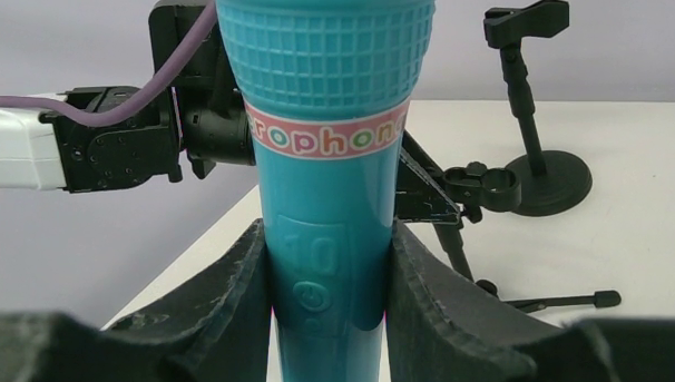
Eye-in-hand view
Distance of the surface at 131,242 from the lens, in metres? Close to 0.822 metres.
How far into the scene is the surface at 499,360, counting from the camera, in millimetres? It's about 46 millimetres away.
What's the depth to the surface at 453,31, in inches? I'd say 30.5 inches.
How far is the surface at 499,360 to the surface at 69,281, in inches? roughly 33.8 inches
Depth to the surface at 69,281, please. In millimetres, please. That's 768 millimetres.
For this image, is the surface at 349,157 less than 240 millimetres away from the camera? yes
